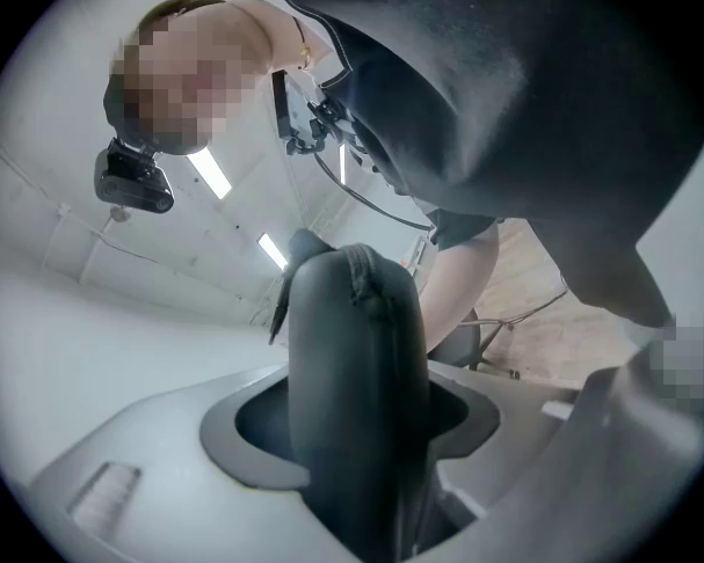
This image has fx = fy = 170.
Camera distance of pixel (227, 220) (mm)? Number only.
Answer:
2132
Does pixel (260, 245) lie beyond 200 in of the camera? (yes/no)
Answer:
No
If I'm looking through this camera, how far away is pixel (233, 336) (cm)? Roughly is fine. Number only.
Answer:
220
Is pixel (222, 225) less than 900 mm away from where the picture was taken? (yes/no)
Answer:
No
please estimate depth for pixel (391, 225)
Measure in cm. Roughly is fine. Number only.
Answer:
450
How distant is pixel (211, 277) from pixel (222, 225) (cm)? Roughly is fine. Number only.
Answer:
78
